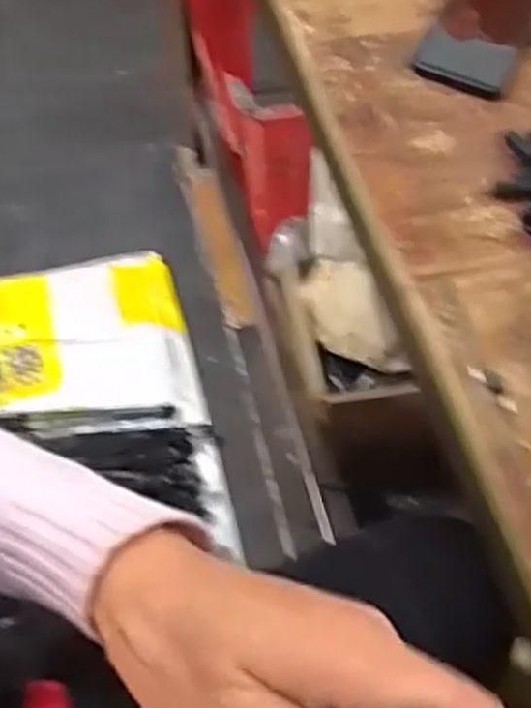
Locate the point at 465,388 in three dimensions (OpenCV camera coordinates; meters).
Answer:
(0.111, 0.018, 0.417)

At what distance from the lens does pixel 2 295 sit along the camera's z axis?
1300 mm

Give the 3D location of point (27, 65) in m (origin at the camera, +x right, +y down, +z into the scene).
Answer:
(-0.492, -0.611, 1.636)

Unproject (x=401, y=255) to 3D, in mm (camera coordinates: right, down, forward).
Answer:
(85, -61, 463)

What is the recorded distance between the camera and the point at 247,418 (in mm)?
1221

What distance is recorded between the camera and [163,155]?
146.6cm

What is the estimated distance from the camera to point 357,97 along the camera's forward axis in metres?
0.538

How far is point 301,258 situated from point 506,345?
0.666m

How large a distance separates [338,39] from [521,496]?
1.236 feet

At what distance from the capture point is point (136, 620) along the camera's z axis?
0.261 metres

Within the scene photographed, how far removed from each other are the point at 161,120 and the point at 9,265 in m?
0.380

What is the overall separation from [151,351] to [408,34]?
78.8 cm

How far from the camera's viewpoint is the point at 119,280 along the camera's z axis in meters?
1.331

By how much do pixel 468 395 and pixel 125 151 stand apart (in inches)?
47.13

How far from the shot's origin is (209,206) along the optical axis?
1413 mm

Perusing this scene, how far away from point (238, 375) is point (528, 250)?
0.820 m

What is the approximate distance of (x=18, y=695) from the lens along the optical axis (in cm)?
42.3

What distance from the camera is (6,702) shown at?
42.2cm
